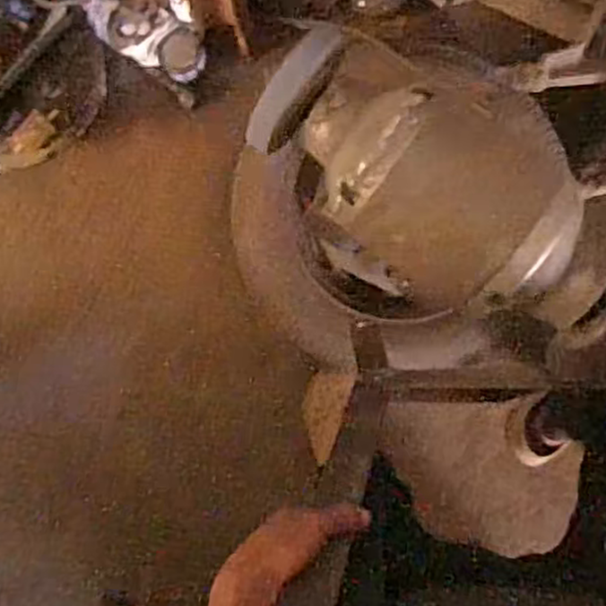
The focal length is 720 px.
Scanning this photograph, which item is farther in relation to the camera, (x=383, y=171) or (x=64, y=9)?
(x=64, y=9)

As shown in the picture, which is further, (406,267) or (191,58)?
(191,58)

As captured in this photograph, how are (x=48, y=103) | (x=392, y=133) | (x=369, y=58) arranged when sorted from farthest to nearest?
(x=48, y=103), (x=369, y=58), (x=392, y=133)

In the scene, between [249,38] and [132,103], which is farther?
[132,103]

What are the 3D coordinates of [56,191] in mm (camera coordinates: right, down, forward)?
(-430, -195, 1236)

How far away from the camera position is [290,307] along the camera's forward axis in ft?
3.73

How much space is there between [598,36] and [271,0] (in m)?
0.48

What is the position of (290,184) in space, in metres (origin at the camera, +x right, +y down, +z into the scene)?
(-0.020, -0.183, 1.102)

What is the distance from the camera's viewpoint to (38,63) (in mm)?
1159

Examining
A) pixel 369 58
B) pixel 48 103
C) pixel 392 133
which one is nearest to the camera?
pixel 392 133

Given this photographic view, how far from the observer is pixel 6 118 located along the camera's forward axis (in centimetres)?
117.6

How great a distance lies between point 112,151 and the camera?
128.0cm

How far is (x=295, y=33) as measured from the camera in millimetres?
1141

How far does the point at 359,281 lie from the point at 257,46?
1.363ft

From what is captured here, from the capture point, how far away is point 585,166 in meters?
1.02

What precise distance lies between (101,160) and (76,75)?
6.02 inches

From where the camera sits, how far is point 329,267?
1119 millimetres

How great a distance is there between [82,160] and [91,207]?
0.09m

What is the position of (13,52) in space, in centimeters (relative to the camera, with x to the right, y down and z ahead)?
(-48.4, -42.0, 117.7)

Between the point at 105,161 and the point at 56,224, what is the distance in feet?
0.47

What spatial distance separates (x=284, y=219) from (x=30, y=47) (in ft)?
1.66

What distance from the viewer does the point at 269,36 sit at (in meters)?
1.14

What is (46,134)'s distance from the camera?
1.20 m
